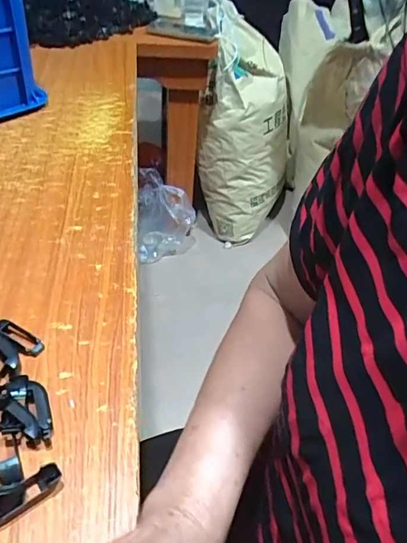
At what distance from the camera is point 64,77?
34.12 inches

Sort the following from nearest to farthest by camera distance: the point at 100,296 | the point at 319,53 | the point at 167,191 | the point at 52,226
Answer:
the point at 100,296
the point at 52,226
the point at 167,191
the point at 319,53

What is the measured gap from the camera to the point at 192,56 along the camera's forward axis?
1133 millimetres

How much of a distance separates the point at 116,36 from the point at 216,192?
497mm

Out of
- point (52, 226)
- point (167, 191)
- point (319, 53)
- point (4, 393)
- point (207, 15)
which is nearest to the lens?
point (4, 393)

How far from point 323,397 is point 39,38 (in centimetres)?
106.3

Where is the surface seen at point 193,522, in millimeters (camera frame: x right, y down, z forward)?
(-6, 143, 261)

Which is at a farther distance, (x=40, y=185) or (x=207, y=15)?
(x=207, y=15)

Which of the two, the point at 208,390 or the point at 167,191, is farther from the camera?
the point at 167,191

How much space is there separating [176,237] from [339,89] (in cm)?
59.3

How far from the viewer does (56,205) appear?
58.0 centimetres

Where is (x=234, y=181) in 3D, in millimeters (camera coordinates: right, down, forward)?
(91, -263, 1357)

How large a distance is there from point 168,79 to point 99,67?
0.799ft

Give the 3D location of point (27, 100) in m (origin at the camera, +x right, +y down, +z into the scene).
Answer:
(-0.284, -0.276, 0.758)

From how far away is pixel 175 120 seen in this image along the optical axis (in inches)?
47.83

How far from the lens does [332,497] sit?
25.0cm

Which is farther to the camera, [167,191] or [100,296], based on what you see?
[167,191]

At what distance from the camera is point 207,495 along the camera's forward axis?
10.75 inches

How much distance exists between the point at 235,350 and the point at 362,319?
13.2 cm

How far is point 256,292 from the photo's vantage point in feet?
1.285

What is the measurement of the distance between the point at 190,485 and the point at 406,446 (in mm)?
128

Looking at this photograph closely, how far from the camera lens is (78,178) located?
63.3 cm

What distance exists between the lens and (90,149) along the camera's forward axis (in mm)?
693
